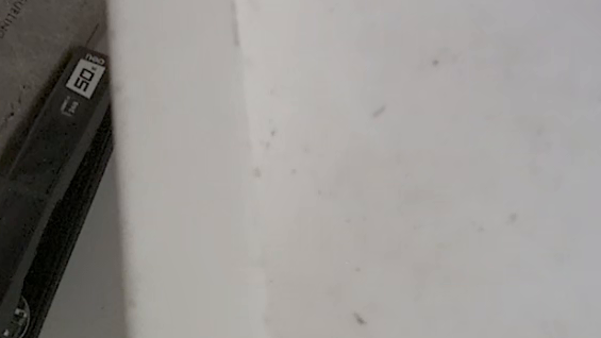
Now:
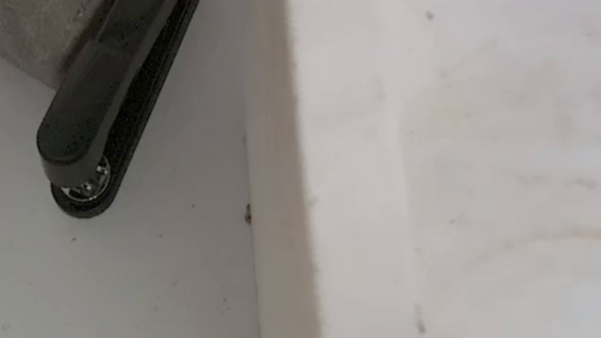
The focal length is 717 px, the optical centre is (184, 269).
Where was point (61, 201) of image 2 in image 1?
out of view
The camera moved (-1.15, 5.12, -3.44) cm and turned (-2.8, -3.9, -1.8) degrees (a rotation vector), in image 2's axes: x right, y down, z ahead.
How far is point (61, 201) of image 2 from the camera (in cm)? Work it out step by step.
Match in image 1: out of view, so can't triangulate
Estimated depth: about 39.1 cm
